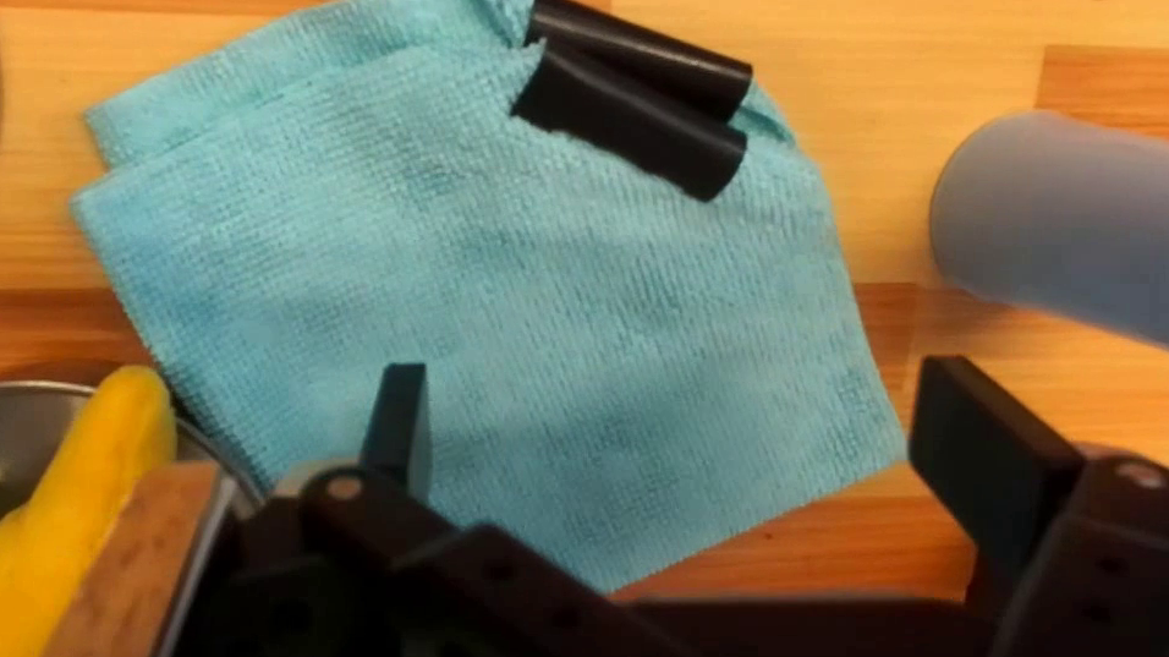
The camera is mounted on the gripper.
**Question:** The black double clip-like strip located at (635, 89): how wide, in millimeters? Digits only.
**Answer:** 29

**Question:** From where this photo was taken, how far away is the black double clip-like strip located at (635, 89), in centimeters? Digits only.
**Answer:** 20.6

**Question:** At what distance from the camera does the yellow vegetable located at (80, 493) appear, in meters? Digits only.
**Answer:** 0.172

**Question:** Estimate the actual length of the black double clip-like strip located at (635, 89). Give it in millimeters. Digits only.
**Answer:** 53

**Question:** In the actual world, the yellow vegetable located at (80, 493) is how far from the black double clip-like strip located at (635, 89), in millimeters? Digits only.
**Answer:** 144

